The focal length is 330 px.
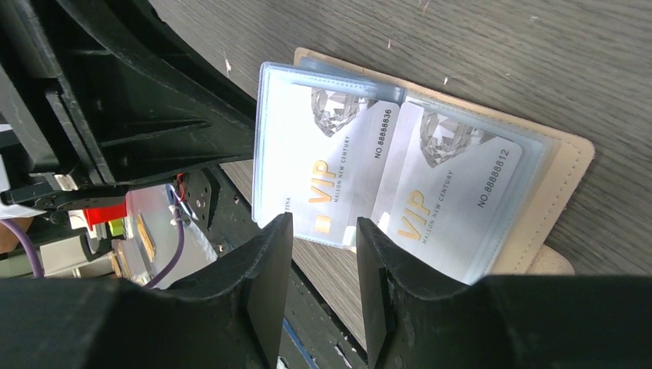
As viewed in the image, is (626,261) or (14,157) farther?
(14,157)

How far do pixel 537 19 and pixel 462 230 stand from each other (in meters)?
0.082

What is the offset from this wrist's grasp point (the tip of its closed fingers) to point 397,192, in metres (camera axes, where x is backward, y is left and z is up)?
(-0.011, -0.037, 0.014)

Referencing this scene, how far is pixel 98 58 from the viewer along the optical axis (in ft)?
0.449

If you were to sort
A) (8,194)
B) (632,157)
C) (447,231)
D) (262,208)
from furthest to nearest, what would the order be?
1. (8,194)
2. (262,208)
3. (447,231)
4. (632,157)

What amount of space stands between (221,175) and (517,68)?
278mm

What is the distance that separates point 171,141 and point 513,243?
0.162m

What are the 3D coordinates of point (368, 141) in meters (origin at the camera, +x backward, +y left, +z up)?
(-0.159, -0.019, 0.021)

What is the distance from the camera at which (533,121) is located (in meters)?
0.119

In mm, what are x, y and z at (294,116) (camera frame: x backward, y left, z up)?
(-161, 16, 33)

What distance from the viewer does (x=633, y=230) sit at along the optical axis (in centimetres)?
10.5

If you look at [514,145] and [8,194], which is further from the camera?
[8,194]

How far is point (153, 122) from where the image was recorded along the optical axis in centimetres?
15.8

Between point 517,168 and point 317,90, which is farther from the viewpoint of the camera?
point 317,90

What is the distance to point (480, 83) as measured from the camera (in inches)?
5.11

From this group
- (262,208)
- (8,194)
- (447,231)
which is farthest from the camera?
(8,194)

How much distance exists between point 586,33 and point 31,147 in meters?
0.210

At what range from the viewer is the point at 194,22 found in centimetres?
30.5

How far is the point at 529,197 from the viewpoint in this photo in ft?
0.395

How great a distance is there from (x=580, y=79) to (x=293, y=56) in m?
0.154

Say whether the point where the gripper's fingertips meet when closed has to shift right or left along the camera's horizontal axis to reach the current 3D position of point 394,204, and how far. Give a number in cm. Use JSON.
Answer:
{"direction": "right", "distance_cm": 3.6}

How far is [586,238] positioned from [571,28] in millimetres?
70

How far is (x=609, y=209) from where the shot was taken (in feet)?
0.354

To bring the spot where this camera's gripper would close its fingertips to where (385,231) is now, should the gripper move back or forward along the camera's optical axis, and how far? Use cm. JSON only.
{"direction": "forward", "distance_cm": 2.2}

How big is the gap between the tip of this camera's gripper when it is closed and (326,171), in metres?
0.032

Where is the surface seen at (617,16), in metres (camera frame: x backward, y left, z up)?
(-0.097, -0.085, 0.050)

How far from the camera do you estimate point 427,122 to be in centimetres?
14.2
